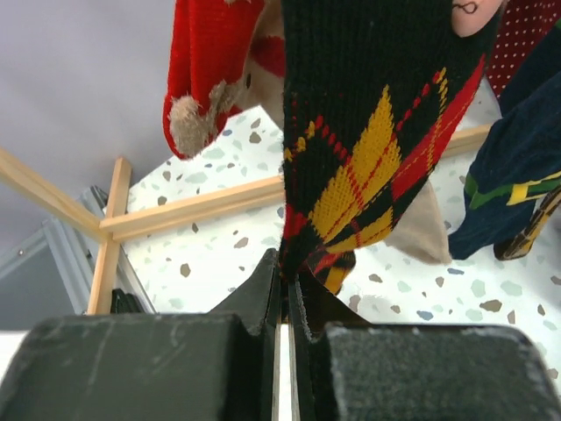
- Distance, the spot at x=131, y=310 to the spot at x=141, y=306?
[A] 1.2 in
[B] 2.6 in
[C] 0.5 in
- [C]
- Which is more close to camera, the spot at x=113, y=133 or the spot at x=131, y=310?
[A] the spot at x=113, y=133
[B] the spot at x=131, y=310
- [B]
- Guess how far the spot at x=141, y=306 is from the lens.
[A] 43.6 in
[B] 10.3 in
[C] 27.0 in
[D] 16.7 in
- [D]
- From the viewpoint of this shot, is the spot at x=497, y=285 under 6.3 in away?
[A] Yes
[B] No
- [B]
- From the camera, how far is the spot at x=401, y=300?
[A] 26.9 in
[B] 14.4 in
[C] 7.7 in
[D] 50.3 in
- [B]
- what depth is the spot at x=98, y=98 at
[A] 17.6 in
[B] 11.9 in
[C] 25.9 in
- [A]
- Estimate the true distance between the spot at x=401, y=300 and the spot at x=49, y=19.
[A] 18.9 in
[B] 33.0 in
[C] 6.2 in
[D] 10.8 in
- [A]
